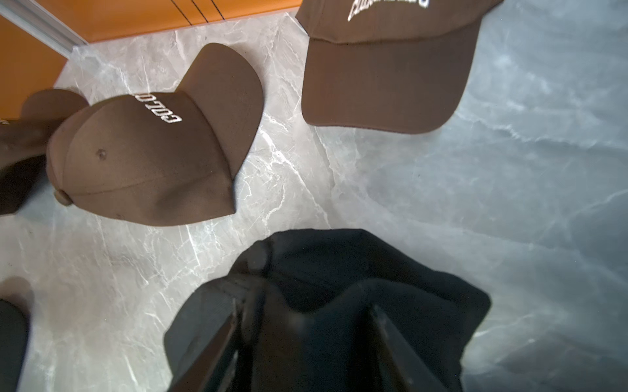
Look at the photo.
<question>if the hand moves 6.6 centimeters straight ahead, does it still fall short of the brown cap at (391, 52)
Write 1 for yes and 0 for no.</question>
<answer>1</answer>
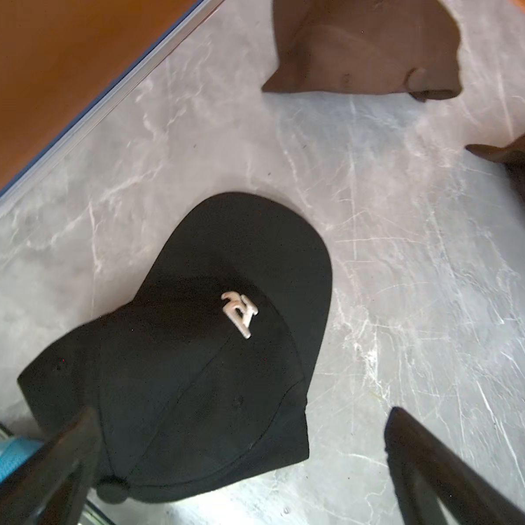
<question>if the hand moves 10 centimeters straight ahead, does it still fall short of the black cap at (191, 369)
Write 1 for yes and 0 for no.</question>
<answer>0</answer>
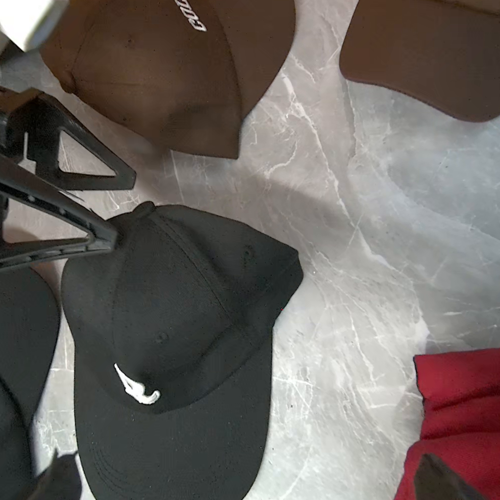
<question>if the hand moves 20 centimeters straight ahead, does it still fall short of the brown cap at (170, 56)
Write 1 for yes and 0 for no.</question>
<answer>1</answer>
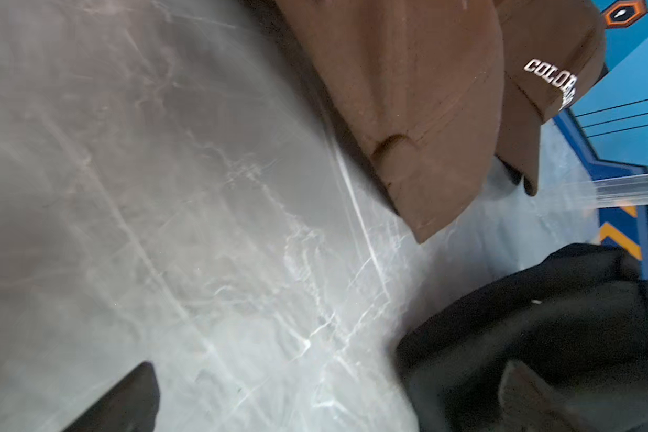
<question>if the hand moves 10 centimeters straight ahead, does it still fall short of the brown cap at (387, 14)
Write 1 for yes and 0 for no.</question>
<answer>0</answer>
